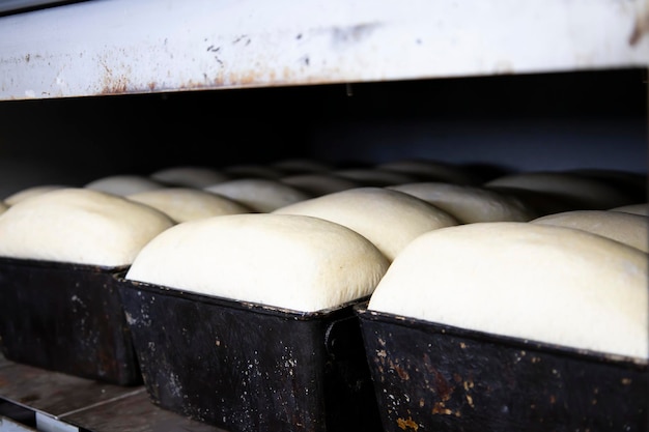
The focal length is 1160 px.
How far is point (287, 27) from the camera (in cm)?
77.8
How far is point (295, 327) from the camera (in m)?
0.880
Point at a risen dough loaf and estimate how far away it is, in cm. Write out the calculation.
Position in the image: (524, 286)
Edges: (389, 269), (648, 298)
Size in the image = √((648 − 389)² + (298 − 269)²) = 261 px
Physical size ≈ 18.0 cm
Depth = focal length × physical size ÷ size in the image = 1160 × 18.0 ÷ 261 = 80.0 cm
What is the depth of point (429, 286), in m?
0.833
